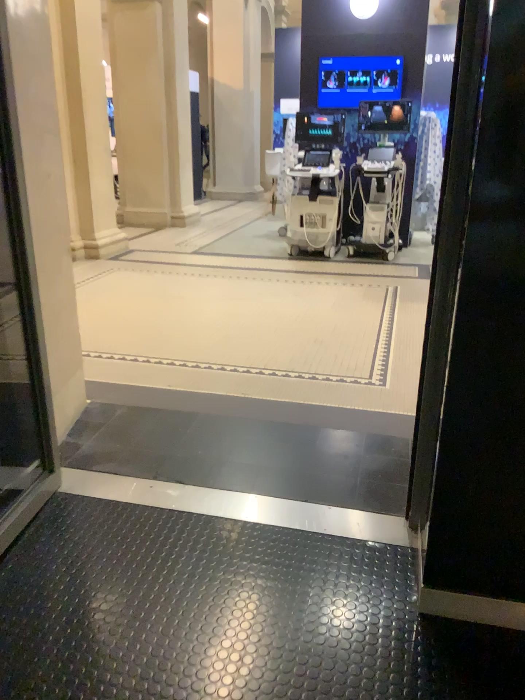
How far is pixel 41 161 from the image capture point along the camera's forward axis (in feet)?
7.91

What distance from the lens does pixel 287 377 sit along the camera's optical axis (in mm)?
3338

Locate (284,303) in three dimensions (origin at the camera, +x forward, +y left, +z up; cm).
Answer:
(482, -19, 32)

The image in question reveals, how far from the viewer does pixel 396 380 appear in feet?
10.8

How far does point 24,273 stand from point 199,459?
3.37ft

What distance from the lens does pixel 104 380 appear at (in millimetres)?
3287

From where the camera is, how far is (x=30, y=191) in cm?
235

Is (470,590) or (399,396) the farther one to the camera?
(399,396)

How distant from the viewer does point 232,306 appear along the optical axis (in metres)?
4.72

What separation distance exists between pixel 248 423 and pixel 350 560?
1.03 m

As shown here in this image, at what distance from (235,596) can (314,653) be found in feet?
0.99

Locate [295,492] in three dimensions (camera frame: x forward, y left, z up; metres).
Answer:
(2.26, -0.13, -0.58)

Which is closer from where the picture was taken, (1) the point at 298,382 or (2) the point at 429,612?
(2) the point at 429,612

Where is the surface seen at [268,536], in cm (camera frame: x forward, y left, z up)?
(201, -2, -67)

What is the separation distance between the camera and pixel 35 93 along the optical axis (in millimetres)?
2338

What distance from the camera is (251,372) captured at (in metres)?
3.41

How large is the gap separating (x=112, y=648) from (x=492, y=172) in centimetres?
156

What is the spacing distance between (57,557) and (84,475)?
44 centimetres

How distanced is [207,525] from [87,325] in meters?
2.57

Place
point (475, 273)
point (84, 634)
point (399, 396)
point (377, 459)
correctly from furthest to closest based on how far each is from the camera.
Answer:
point (399, 396)
point (377, 459)
point (84, 634)
point (475, 273)

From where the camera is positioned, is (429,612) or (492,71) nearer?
(492,71)

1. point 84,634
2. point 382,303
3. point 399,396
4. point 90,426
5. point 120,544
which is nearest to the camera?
point 84,634

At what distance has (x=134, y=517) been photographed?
2.11 metres
